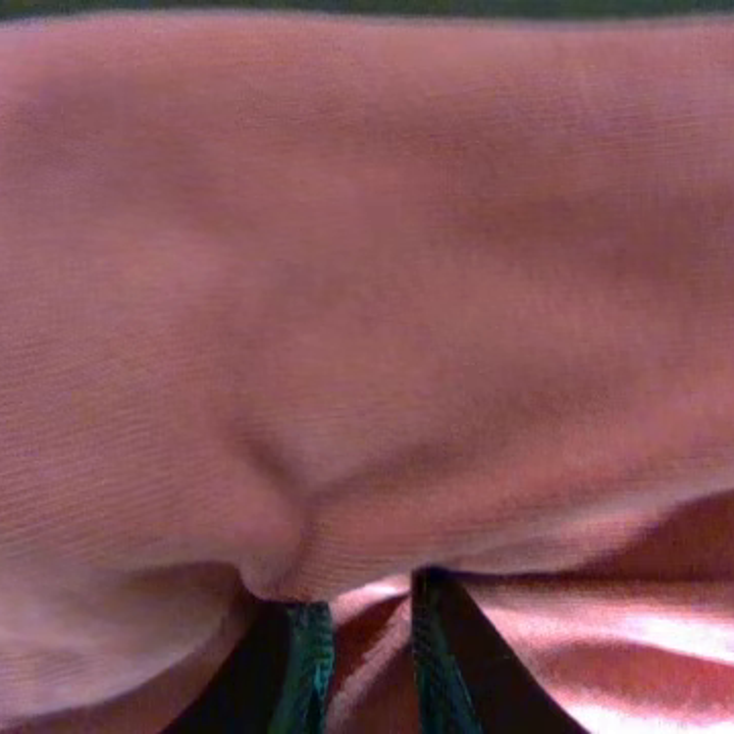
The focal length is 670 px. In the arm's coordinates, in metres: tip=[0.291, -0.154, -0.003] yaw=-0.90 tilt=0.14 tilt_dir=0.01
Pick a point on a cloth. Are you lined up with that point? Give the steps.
Cloth: at (235, 308)
Going straight down, the gripper lands at: (361, 588)
Error right in the image: about -0.016 m
Error up in the image: about 0.043 m
Image right, in the arm's axes = (cos(yaw), sin(yaw)) = (cos(-0.90), sin(-0.90)) = (0.622, -0.783)
Image up, in the arm's axes = (-sin(yaw), cos(yaw)) = (0.783, 0.622)
Move = error right * image right + error up * image up = -0.016 * (0.622, -0.783) + 0.043 * (0.783, 0.622) = (0.024, 0.039) m
New position = tip + move = (0.291, -0.154) + (0.024, 0.039) = (0.315, -0.115) m
Length of the move = sqrt(0.024^2 + 0.039^2) = 0.046 m
Lined up (within 0.02 m)? 0.046 >= 0.02, so no
